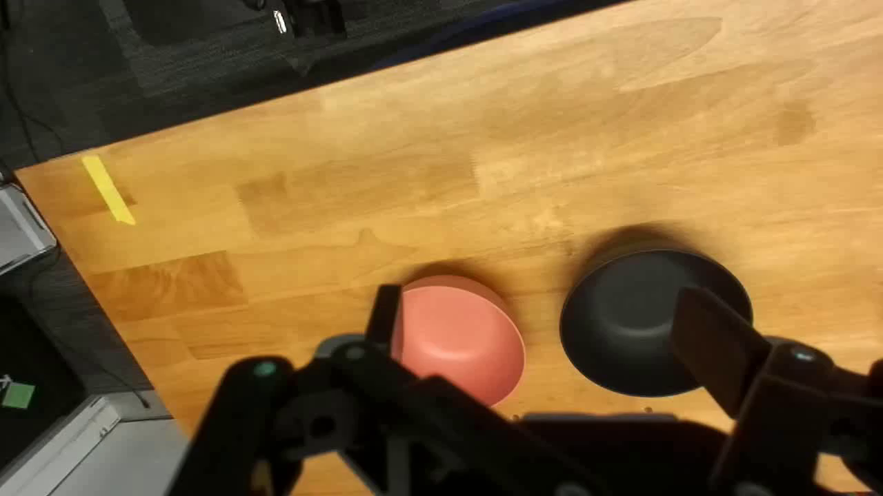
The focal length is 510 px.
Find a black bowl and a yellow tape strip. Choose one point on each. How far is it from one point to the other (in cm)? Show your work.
Black bowl: at (638, 324), depth ≈ 54.9 cm
Yellow tape strip: at (107, 189), depth ≈ 60.1 cm
Gap in the image plane ≈ 62.8 cm
Depth gap = 60.1 - 54.9 = 5.2 cm
Distance = sqrt(gap in the image plane^2 + depth gap^2) = sqrt(62.8^2 + 5.2^2) = 63.0 cm
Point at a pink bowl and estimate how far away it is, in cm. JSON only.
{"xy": [459, 341], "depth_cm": 60.4}
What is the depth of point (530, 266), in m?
0.545
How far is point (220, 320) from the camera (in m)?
0.668
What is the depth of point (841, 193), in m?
0.454
